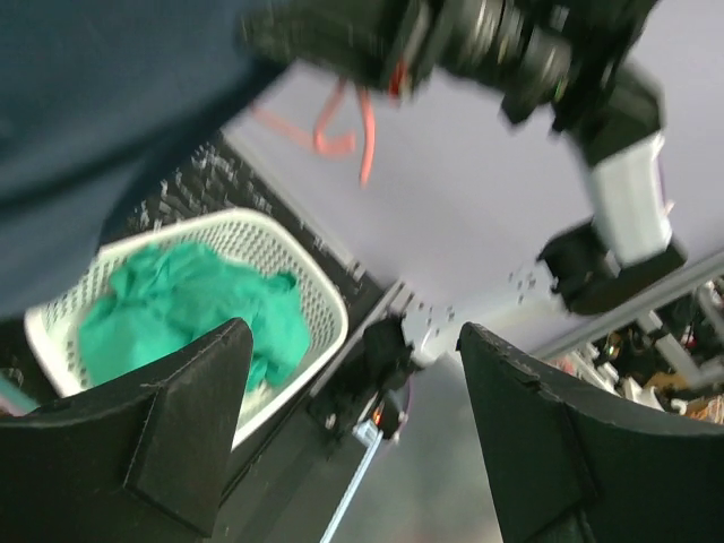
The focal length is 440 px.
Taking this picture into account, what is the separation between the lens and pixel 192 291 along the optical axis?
0.480 metres

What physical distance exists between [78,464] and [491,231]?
2.659ft

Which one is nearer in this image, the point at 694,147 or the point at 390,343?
the point at 390,343

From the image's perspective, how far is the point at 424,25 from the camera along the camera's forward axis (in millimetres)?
234

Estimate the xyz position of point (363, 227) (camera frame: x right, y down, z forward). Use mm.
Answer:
(0, -99, 918)

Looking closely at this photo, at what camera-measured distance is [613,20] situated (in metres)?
0.260

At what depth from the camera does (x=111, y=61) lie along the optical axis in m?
0.220

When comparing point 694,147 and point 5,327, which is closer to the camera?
point 5,327

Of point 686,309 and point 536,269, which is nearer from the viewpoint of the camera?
point 536,269

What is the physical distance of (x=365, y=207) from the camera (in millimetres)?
896

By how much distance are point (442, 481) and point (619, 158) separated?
0.541 meters

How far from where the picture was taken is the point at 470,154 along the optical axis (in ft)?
2.529

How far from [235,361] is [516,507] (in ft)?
0.275

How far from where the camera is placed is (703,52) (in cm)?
59.1

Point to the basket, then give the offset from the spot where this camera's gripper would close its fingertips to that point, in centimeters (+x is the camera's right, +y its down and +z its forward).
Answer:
[322,299], offset (-5.7, 1.5, 49.2)

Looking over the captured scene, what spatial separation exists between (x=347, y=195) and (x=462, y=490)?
57.7cm

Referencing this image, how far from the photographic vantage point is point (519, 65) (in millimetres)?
267

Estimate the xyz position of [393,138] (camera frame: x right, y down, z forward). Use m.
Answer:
(0.054, -0.253, 0.814)
